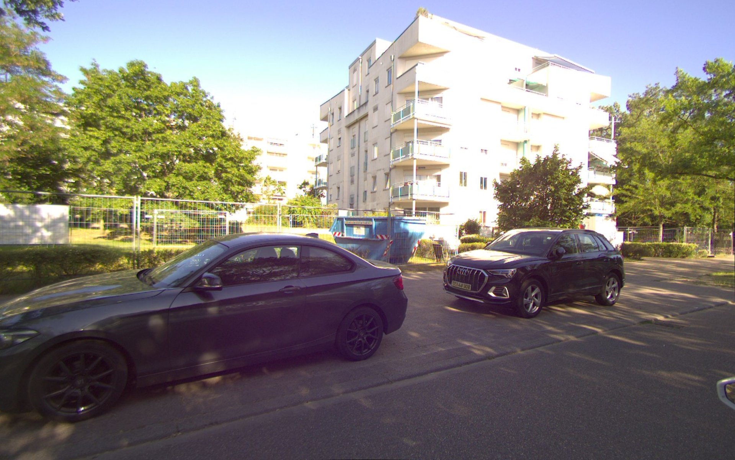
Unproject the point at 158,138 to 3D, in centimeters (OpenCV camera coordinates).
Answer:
(-1202, -513, 2140)

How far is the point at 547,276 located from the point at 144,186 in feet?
72.4

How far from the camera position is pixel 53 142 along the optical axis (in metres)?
19.0

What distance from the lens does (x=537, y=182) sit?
17.8m

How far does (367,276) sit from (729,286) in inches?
502

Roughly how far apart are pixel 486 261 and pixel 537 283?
40.1 inches

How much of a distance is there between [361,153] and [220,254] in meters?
33.4

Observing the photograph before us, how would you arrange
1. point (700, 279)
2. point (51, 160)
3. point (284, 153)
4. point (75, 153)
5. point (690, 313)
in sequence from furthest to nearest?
1. point (284, 153)
2. point (51, 160)
3. point (75, 153)
4. point (700, 279)
5. point (690, 313)

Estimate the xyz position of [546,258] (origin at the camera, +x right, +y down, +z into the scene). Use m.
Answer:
(3.29, 0.46, 7.05)

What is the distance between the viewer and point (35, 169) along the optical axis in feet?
71.0

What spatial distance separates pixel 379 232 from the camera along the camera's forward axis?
1374cm

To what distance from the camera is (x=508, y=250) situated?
7306 millimetres

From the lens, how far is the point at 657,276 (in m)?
12.8

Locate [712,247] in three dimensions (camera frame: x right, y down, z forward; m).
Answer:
(25.17, 1.06, 27.74)

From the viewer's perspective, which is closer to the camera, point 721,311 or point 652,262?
point 721,311

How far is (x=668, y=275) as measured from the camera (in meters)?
13.2

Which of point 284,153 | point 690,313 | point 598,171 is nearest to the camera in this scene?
point 690,313

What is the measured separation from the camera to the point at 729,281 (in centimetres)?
1201

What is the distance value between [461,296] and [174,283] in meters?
6.00

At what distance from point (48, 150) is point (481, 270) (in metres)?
26.6

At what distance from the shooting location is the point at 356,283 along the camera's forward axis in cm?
446

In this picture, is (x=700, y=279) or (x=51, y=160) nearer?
(x=700, y=279)

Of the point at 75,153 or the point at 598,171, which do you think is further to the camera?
the point at 598,171
